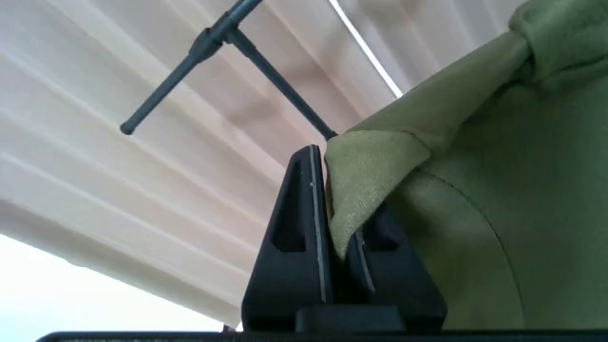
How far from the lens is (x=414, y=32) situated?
74.0cm

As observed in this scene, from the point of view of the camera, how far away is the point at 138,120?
0.572m

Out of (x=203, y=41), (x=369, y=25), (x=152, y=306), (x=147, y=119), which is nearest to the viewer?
(x=203, y=41)

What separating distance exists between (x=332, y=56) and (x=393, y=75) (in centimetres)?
16.0

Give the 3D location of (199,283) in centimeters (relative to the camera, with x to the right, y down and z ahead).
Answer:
(-46.2, 52.6, 140.8)

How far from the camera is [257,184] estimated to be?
1.039 meters

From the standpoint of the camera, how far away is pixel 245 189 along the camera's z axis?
1045 mm

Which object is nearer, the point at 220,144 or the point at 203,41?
the point at 203,41

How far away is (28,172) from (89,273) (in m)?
0.483

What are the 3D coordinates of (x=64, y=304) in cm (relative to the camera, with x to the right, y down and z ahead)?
(-86.3, 49.9, 112.1)

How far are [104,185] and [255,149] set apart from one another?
1.671 feet

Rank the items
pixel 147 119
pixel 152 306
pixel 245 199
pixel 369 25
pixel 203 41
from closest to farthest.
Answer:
pixel 203 41 → pixel 369 25 → pixel 147 119 → pixel 245 199 → pixel 152 306

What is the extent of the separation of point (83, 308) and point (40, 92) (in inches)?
32.53

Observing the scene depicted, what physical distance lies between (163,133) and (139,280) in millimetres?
756

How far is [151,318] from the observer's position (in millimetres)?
1332

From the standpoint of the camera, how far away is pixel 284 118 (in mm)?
881

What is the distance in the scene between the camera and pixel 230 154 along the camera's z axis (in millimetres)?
946

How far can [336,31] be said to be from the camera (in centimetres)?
71.3

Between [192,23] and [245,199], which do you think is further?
[245,199]

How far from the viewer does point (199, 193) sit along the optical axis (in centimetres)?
104.1

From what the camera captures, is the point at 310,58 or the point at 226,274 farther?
the point at 226,274

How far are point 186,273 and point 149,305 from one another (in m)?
0.219

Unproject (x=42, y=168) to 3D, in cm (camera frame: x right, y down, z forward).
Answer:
(-76.5, 0.4, 91.3)
